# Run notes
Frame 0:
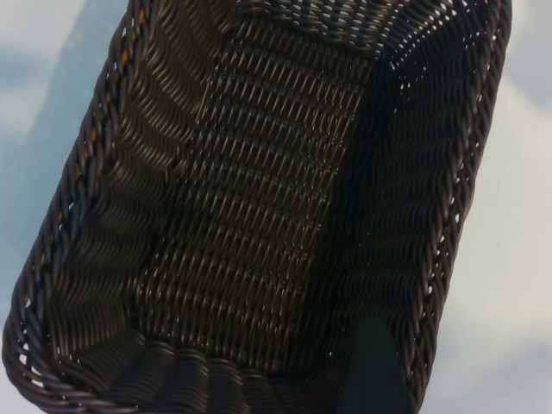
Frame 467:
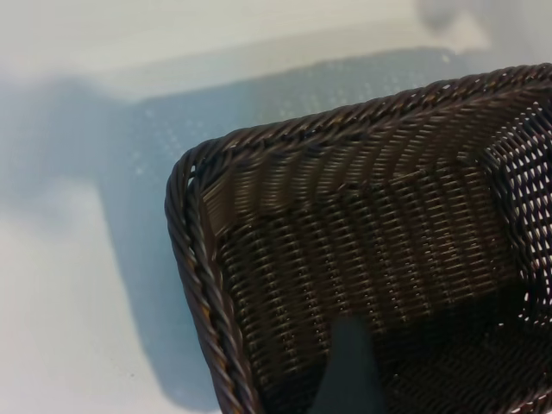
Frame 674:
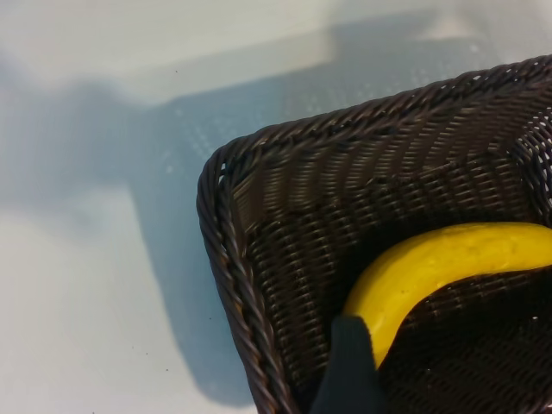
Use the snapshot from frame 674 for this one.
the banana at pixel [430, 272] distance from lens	16.4 cm
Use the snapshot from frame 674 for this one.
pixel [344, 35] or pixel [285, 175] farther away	pixel [344, 35]
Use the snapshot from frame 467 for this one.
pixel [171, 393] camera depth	16.8 cm
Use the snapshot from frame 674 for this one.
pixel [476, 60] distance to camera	22.0 cm
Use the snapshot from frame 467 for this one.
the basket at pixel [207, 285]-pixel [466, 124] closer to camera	the basket at pixel [207, 285]
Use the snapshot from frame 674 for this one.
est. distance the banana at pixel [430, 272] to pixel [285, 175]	6.4 cm
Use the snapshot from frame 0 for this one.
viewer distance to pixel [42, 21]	28.2 cm
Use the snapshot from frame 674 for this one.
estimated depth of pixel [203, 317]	17.3 cm
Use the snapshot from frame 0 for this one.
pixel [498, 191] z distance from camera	33.2 cm
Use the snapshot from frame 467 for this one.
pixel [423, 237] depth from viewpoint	19.8 cm
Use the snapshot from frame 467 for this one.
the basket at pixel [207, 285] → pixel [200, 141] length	6.5 cm
